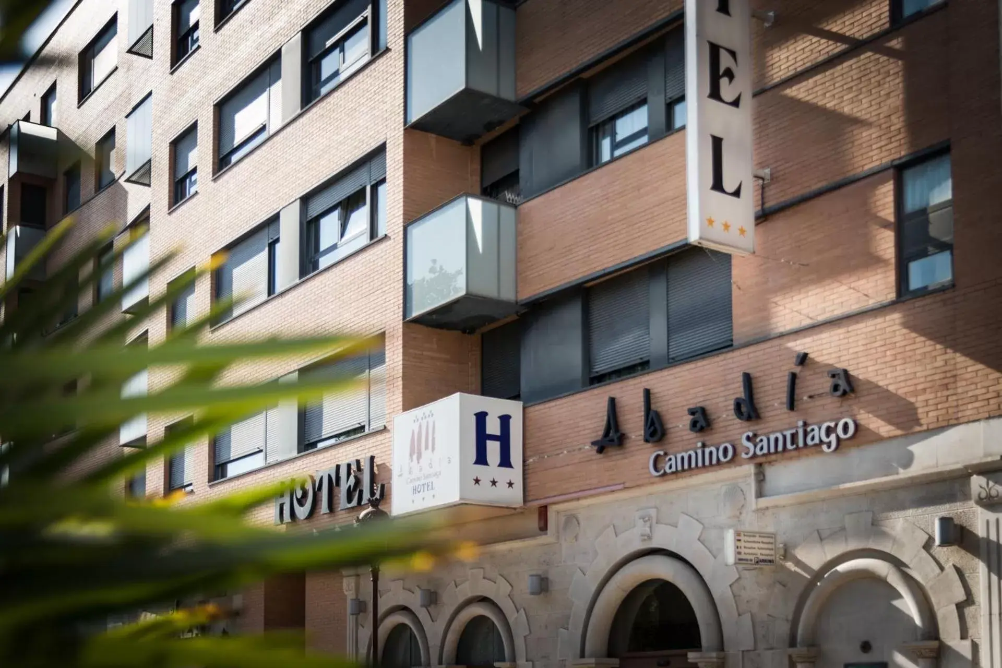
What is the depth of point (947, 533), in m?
12.375
